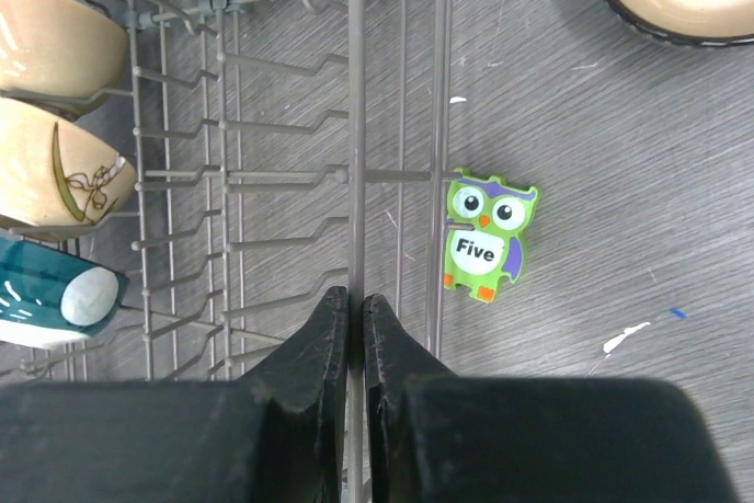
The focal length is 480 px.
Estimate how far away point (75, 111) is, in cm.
31.6
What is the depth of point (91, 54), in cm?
30.8
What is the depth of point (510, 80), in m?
0.265
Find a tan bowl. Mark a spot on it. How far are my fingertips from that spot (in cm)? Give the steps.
Where the fingertips would meet: pixel (356, 303), depth ≈ 14.9 cm
Tan bowl: pixel (37, 174), depth ≈ 28.7 cm
Forward = object depth - fingertip depth = 28.7 - 14.9 = 13.8 cm
Right of the fingertips ≈ -19.8 cm
Down from the fingertips ≈ -6.2 cm
Straight-line distance = √(forward² + right² + down²) = √(13.8² + (-19.8)² + (-6.2)²) = 24.9 cm
